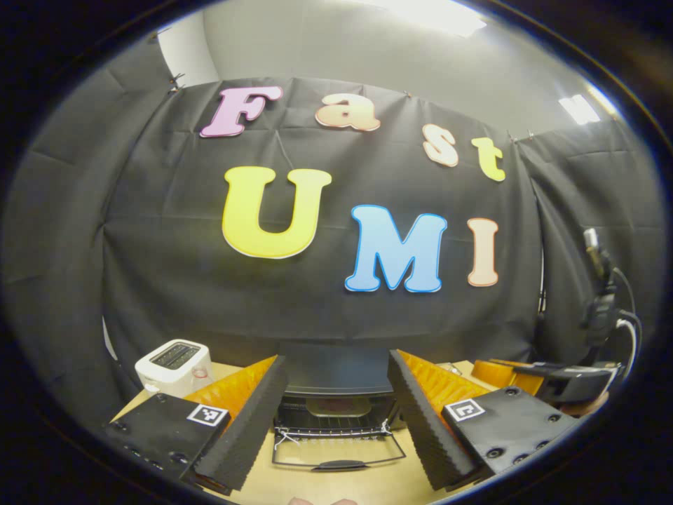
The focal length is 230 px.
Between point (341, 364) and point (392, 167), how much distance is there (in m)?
0.719

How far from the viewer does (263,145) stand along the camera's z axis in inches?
26.96

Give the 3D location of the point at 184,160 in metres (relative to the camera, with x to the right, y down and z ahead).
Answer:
(-0.557, -0.394, 0.623)

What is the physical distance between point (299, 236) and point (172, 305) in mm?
521

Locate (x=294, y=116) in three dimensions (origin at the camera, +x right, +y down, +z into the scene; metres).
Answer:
(-0.155, -0.599, 0.705)

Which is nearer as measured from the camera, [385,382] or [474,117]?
[385,382]

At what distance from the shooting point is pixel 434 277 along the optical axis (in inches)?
28.97

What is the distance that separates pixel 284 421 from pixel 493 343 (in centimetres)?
94.5

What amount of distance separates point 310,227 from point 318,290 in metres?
0.220

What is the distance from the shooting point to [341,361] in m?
0.477

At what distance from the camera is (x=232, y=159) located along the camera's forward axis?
66.3 centimetres

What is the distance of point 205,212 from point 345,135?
574mm

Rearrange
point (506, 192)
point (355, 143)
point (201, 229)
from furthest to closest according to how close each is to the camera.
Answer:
point (506, 192), point (355, 143), point (201, 229)

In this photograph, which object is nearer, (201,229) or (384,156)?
(201,229)

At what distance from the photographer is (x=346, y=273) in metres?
0.697

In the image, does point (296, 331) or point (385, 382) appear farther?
point (296, 331)

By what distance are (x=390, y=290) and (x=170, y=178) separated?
904 mm

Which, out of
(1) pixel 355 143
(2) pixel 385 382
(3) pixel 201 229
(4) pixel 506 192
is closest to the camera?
(2) pixel 385 382

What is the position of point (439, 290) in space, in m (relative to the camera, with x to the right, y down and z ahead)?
(0.373, 0.151, 0.736)

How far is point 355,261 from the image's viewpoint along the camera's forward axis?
701mm

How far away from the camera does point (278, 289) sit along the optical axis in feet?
2.166

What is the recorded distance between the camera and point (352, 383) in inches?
14.90

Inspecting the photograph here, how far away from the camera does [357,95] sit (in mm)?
741
